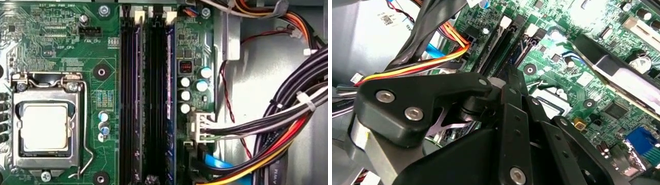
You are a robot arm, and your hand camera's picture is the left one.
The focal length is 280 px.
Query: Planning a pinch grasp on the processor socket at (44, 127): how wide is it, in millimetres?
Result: 31 millimetres
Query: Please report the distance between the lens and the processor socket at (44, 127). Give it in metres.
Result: 0.192 metres
